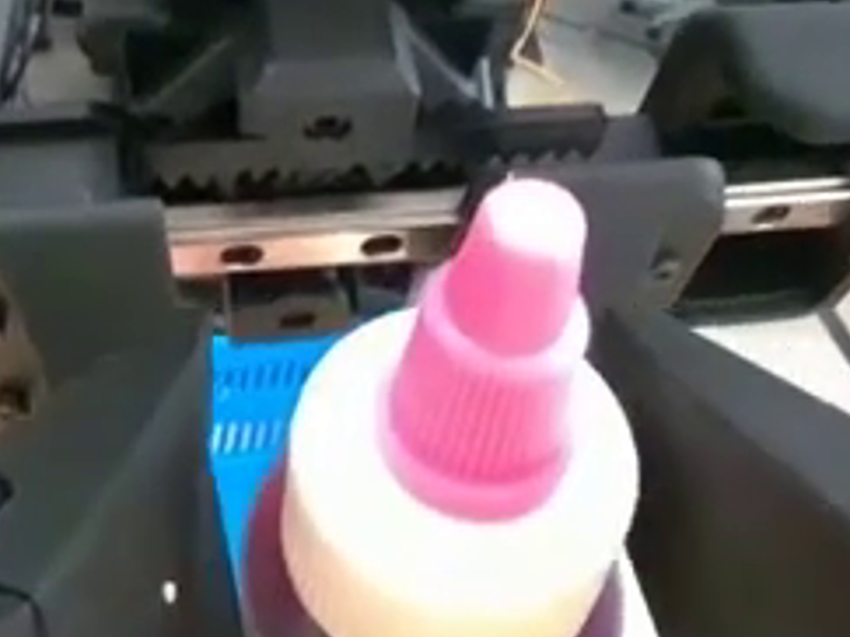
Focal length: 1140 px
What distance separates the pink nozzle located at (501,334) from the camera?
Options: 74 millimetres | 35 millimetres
74 millimetres
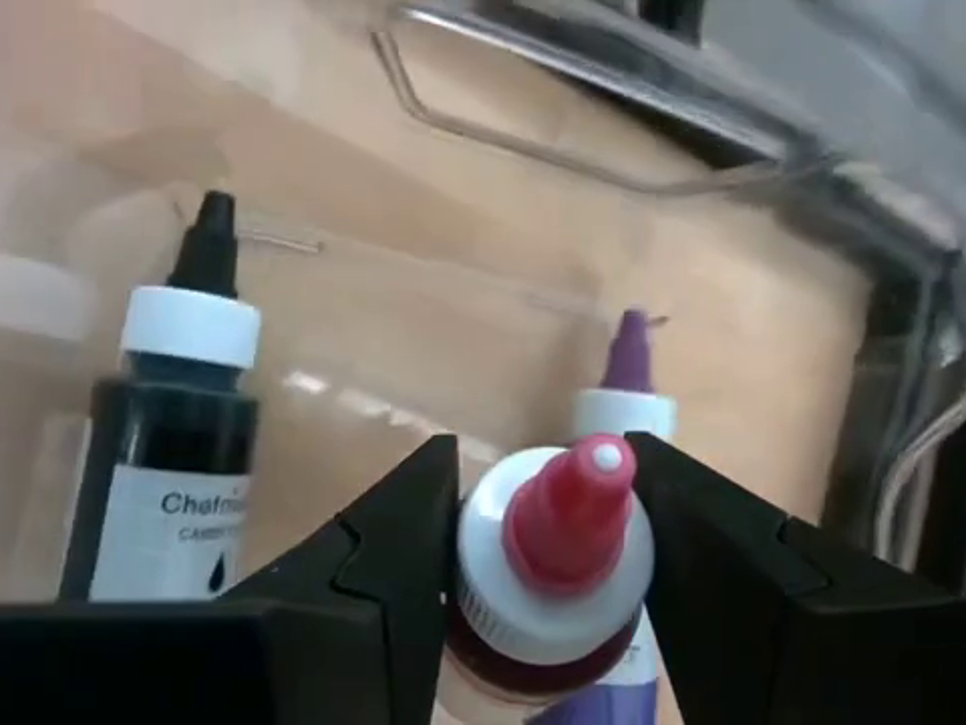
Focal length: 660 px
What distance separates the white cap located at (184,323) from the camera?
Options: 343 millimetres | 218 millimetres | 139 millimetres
139 millimetres
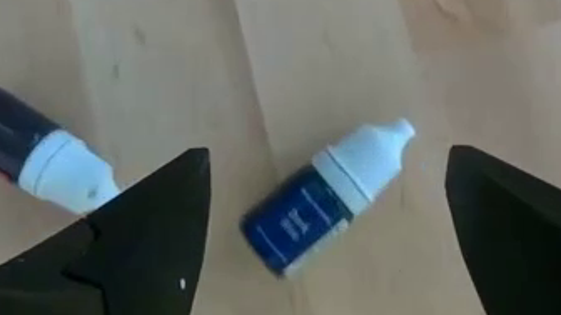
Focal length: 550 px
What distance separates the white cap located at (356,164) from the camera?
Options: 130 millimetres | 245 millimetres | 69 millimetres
130 millimetres
